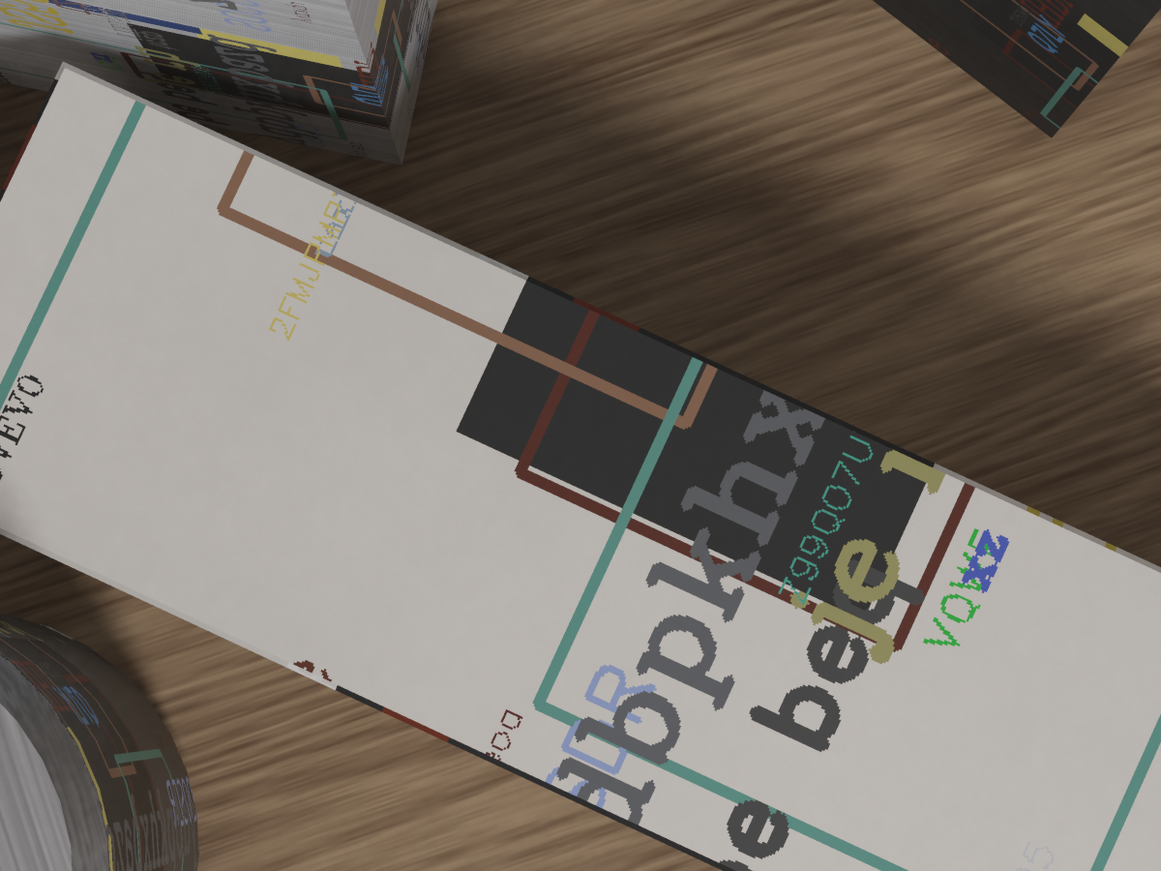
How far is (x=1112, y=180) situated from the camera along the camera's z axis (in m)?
0.55

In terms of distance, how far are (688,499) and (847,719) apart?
0.123 ft

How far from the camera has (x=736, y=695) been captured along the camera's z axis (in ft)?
1.57

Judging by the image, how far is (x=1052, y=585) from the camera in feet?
1.57

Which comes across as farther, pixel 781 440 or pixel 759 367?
pixel 759 367

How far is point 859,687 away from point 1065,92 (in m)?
0.10

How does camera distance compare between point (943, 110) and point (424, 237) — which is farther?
point (943, 110)

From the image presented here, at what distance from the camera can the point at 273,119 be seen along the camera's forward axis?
530 mm

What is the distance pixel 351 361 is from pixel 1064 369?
128 mm

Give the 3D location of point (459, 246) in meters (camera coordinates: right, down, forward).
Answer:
(-0.017, -0.027, 0.482)

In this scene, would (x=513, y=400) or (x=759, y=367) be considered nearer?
(x=513, y=400)

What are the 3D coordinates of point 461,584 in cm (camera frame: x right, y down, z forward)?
(-1.7, 2.1, 47.8)

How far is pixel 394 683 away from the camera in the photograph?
0.48 m

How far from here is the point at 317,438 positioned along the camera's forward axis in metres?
0.48

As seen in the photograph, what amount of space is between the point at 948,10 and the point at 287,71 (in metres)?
0.11

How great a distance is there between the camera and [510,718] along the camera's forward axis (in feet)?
1.56

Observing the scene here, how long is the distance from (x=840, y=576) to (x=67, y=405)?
110 mm

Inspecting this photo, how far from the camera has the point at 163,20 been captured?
46.1 centimetres

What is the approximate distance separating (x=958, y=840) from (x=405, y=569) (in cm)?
8.5

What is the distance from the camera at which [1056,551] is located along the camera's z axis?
479 mm

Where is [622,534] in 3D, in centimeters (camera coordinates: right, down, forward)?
(0.6, 1.4, 47.9)
